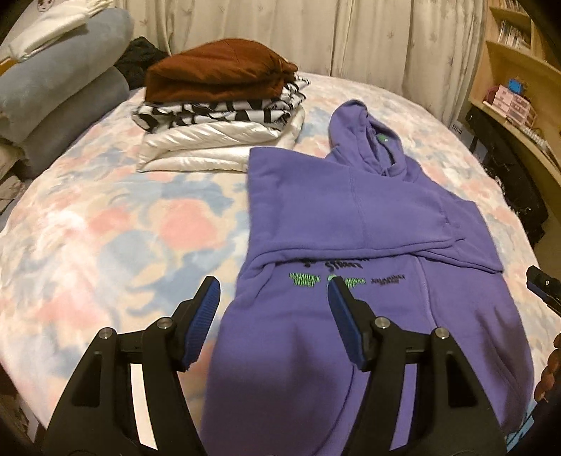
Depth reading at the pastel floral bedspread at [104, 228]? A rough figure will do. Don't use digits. Twenty-three centimetres.
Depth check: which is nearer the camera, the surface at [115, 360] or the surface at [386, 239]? The surface at [115, 360].
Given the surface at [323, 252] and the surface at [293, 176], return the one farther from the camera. The surface at [293, 176].
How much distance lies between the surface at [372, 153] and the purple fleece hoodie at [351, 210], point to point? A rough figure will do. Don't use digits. Eighteen centimetres.
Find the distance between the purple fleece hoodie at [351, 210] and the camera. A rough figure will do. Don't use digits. Thirty-one centimetres.
